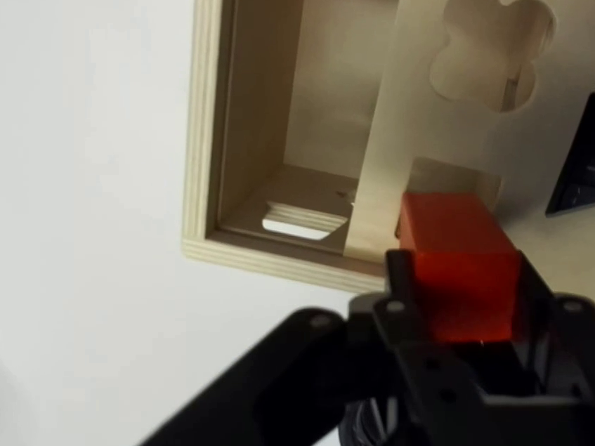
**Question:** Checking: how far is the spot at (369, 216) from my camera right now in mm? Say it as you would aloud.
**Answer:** two hundred eleven millimetres

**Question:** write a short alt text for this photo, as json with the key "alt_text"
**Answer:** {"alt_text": "a black gripper holding a red block over a wooden box with shaped cutouts"}

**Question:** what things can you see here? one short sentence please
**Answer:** there's a red block, a black gripper and a pale wooden box with cutouts, on a white surface.

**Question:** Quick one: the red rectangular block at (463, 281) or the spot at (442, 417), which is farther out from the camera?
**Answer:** the red rectangular block at (463, 281)

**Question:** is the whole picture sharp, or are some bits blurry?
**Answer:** a bit soft, with the gripper blurry

